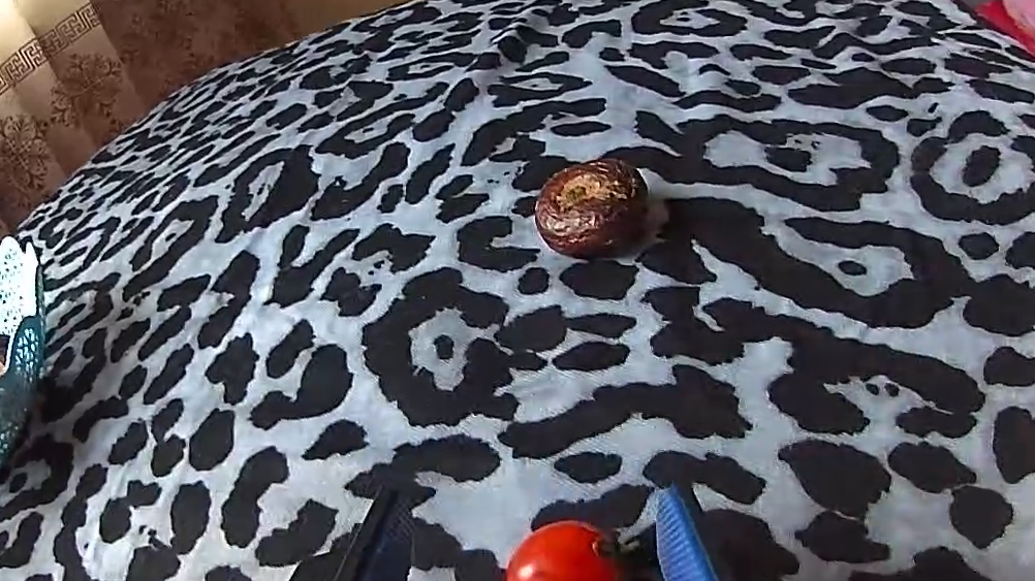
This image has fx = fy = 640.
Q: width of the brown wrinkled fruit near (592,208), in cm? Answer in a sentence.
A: The width of the brown wrinkled fruit near (592,208) is 4.1 centimetres.
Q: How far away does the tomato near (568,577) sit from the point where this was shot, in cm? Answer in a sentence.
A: The tomato near (568,577) appears at a camera distance of 13.1 centimetres.
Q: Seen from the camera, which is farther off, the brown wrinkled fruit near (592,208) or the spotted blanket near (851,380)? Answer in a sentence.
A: Between the brown wrinkled fruit near (592,208) and the spotted blanket near (851,380), the object deeper in the scene is the brown wrinkled fruit.
